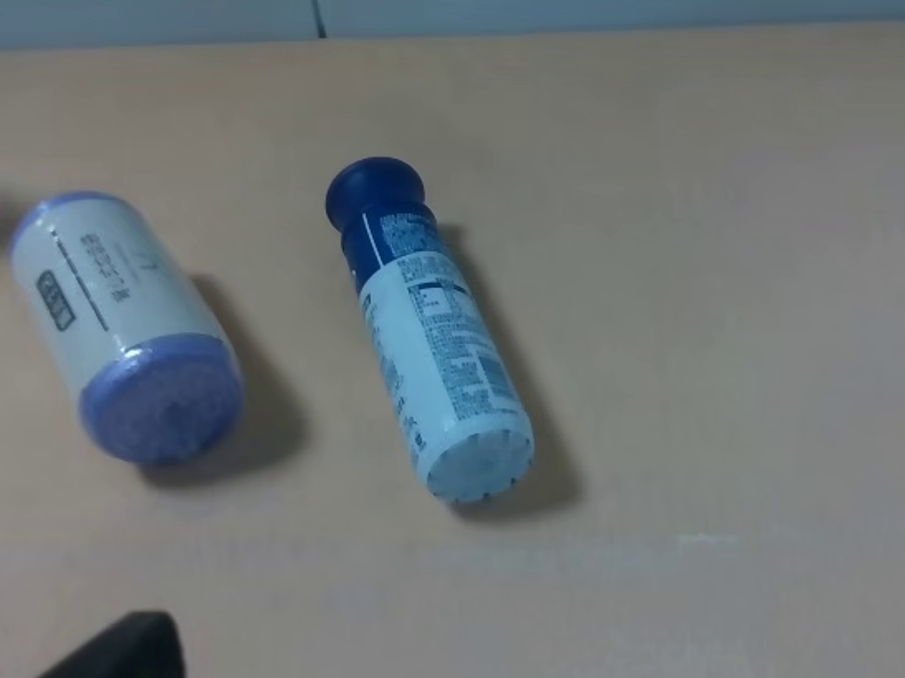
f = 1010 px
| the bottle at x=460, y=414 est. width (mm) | 46 |
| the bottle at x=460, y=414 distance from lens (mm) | 394 |
